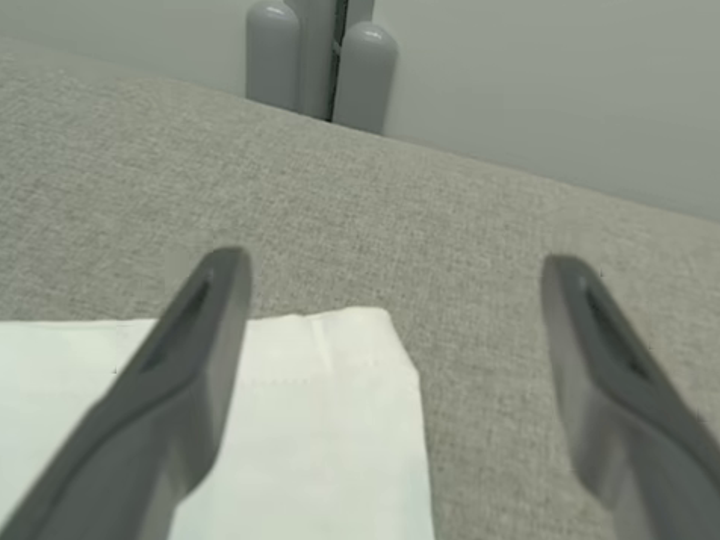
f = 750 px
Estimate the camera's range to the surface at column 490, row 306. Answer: 192 mm
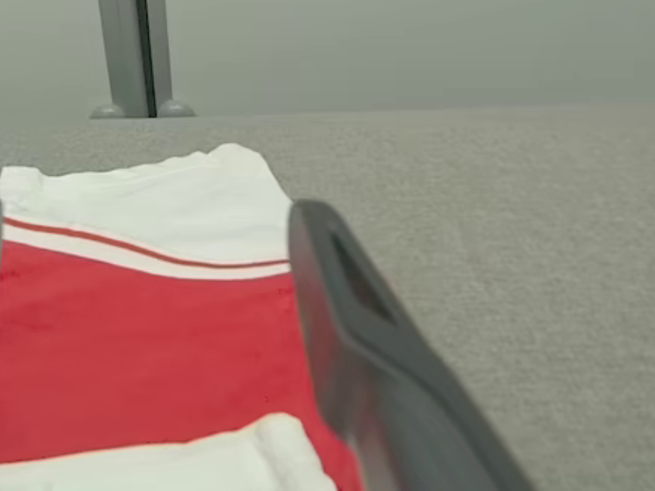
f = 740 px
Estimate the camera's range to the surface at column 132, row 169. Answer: 359 mm
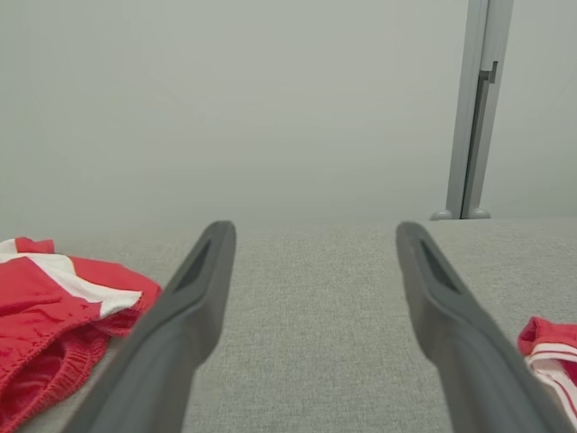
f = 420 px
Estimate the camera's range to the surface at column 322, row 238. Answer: 431 mm
